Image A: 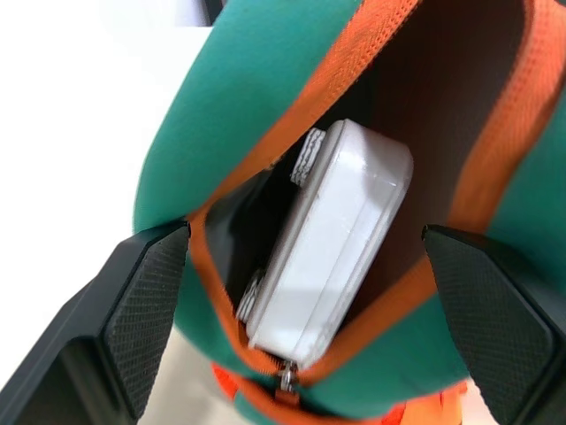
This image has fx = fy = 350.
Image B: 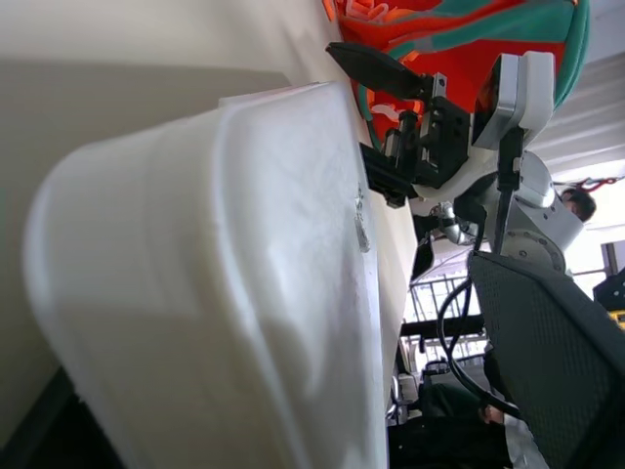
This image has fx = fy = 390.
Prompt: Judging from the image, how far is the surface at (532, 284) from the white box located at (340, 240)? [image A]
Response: about 0.046 m

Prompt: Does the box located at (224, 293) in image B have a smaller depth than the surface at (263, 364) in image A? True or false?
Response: true

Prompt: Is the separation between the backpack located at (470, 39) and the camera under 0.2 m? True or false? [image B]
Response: false

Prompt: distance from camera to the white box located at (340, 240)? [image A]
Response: about 0.099 m

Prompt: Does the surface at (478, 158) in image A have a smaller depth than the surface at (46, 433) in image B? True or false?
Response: false

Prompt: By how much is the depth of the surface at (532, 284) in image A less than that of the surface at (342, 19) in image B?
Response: 0.341 m

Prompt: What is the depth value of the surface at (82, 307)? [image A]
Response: about 0.061 m

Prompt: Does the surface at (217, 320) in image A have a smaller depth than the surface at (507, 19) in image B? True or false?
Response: true

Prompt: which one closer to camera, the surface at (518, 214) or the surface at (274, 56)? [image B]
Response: the surface at (274, 56)

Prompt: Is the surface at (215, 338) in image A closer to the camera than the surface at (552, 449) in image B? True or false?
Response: false

